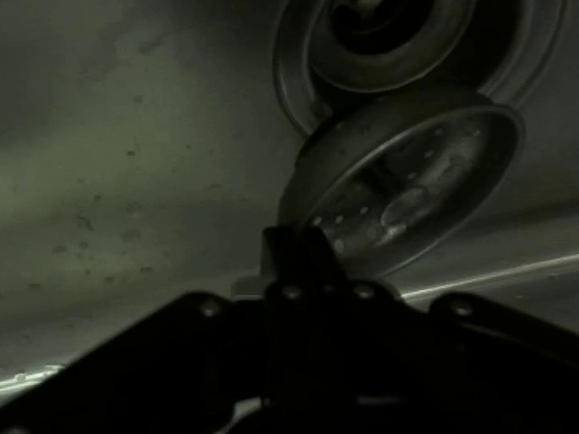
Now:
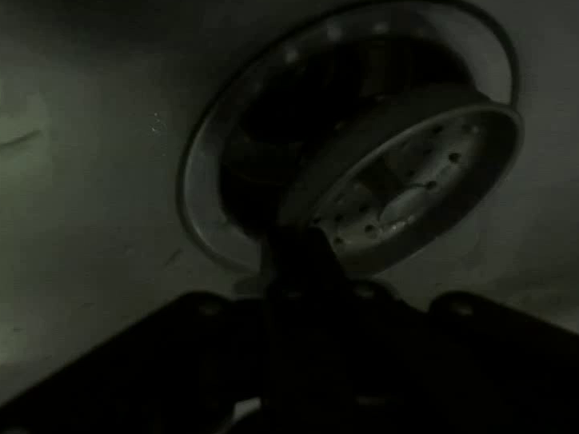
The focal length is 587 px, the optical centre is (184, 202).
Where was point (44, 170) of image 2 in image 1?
[171, 64]
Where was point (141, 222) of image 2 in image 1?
[249, 108]
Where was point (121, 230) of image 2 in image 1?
[234, 116]
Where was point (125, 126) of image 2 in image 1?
[227, 22]
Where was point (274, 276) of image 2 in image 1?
on the gripper
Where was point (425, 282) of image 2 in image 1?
[521, 165]
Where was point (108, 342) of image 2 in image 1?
on the gripper
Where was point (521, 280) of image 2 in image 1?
out of view
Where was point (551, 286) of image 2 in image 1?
out of view
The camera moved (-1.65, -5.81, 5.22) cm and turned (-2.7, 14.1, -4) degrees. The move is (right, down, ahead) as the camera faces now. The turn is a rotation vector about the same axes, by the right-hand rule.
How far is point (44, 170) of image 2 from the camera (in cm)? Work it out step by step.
In image 1: (171, 64)
Lens distortion: small
With the camera's turn undone = (171, 64) rotated by (2.7, -14.1, 4) degrees = (33, 23)
Shift in y = 23 - 170 = -147 px
Pixels from centre = 23 - 202 = -179 px
Depth = (focal length × move down - pixels from centre × move ahead) / shift = (587 × (-5.81) - (-179) × 5.22) / (-147) = (-3410.47 - (-934.38)) / (-147) = -2476.09 / (-147) = 16.8 cm
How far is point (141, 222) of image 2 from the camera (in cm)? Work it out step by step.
In image 1: (249, 108)
Lens distortion: small
With the camera's turn undone = (249, 108) rotated by (2.7, -14.1, 4) degrees = (111, 79)
Shift in y = 79 - 222 = -143 px
Pixels from centre = 79 - 202 = -123 px
Depth = (focal length × move down - pixels from centre × move ahead) / shift = (587 × (-5.81) - (-123) × 5.22) / (-143) = (-3410.47 - (-642.06)) / (-143) = -2768.41 / (-143) = 19.4 cm
